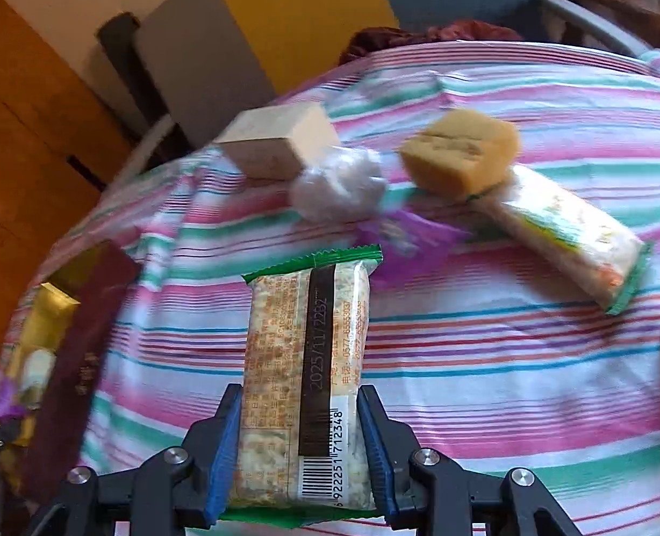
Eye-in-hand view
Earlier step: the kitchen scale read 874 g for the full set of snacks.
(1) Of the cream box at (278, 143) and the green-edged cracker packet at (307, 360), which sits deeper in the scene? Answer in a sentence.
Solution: From the camera's viewpoint, the farther of the cream box at (278, 143) and the green-edged cracker packet at (307, 360) is the cream box.
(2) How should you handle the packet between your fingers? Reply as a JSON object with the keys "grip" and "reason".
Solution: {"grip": "gentle, even pressure from both sides", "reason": "the thin wrapper could tear and the food inside could crumble"}
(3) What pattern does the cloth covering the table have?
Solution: Multicoloured stripes
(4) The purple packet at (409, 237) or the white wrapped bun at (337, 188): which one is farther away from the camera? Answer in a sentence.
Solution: Of the purple packet at (409, 237) and the white wrapped bun at (337, 188), the more remote from the camera is the white wrapped bun.
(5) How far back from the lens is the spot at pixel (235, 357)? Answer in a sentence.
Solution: From the lens, the spot at pixel (235, 357) is about 7.6 inches away.
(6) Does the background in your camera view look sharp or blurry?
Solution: Somewhat blurry
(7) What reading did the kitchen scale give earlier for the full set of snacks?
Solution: 874 g
